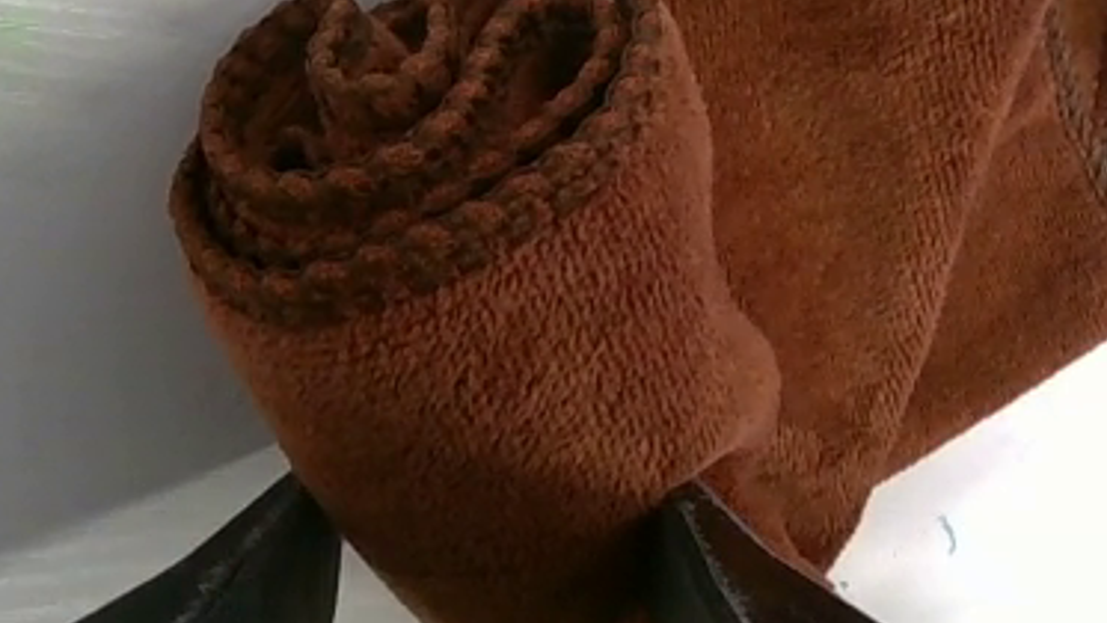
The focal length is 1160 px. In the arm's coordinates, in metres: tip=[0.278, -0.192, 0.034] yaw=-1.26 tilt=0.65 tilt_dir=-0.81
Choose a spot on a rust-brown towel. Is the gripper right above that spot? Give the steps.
Rust-brown towel: at (710, 241)
Spot straight below the gripper: (492, 473)
Offset right in the image ≈ 0.022 m
Offset up in the image ≈ 0.033 m
Image right, in the arm's axes = (cos(yaw), sin(yaw)) = (cos(-1.26), sin(-1.26)) = (0.306, -0.952)
Image up, in the arm's axes = (-sin(yaw), cos(yaw)) = (0.952, 0.306)
Move = offset right × image right + offset up × image up = 0.022 × (0.306, -0.952) + 0.033 × (0.952, 0.306) = (0.038, -0.011) m
New position = tip + move = (0.278, -0.192) + (0.038, -0.011) = (0.316, -0.203) m
Length of the move = √(0.038² + (-0.011)²) = 0.040 m
Lined up (within 0.02 m)? 0.040 ≥ 0.02, so no
